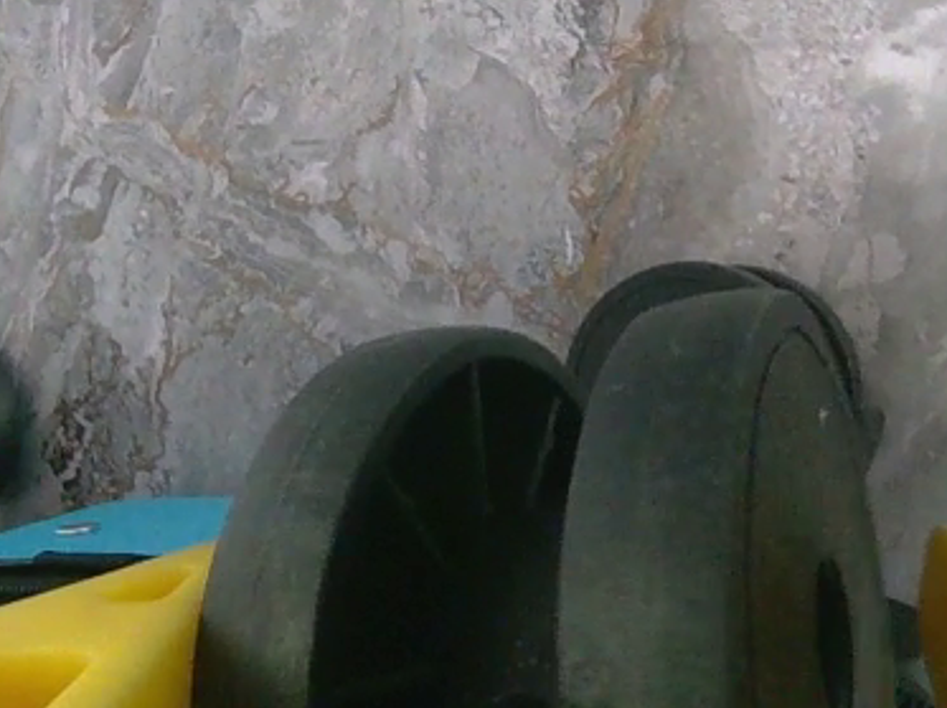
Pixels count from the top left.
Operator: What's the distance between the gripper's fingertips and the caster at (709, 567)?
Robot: 3.4 centimetres
